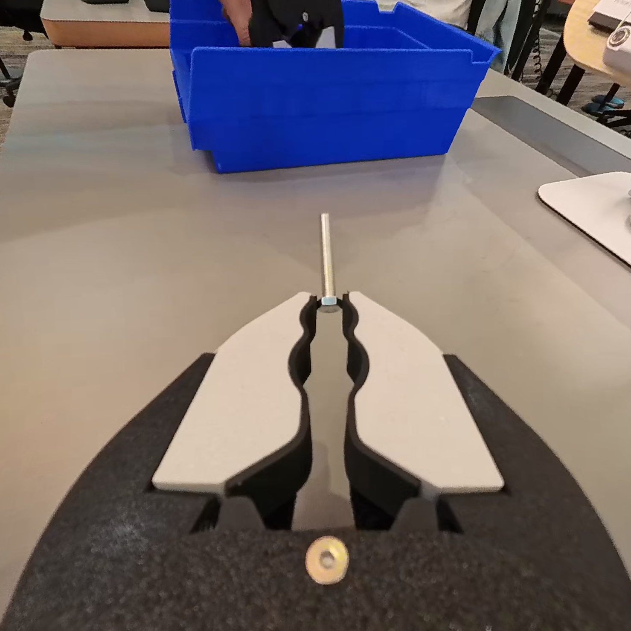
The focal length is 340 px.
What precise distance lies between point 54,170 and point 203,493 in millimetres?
377

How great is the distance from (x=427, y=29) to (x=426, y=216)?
259 millimetres

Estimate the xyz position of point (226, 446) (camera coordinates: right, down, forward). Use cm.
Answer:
(-1.8, 2.7, 7.0)

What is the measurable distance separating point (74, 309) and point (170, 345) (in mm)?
69

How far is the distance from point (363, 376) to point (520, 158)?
0.450 metres

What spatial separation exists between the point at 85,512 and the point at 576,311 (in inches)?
11.98

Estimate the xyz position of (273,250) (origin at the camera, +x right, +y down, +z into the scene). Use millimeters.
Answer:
(-32, -51, 275)

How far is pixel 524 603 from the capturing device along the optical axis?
43 mm

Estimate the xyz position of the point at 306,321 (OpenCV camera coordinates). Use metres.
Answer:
(-0.002, 0.002, 0.111)

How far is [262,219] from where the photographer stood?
0.300 metres

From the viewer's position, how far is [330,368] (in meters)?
0.207

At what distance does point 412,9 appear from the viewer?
42.3cm

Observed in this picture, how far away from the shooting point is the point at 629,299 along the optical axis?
10.24 inches

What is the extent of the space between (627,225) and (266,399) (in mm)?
414

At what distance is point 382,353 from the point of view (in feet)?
0.310

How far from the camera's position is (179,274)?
9.88 inches

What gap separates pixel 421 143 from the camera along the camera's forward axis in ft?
1.247

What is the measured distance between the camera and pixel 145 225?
0.934 ft
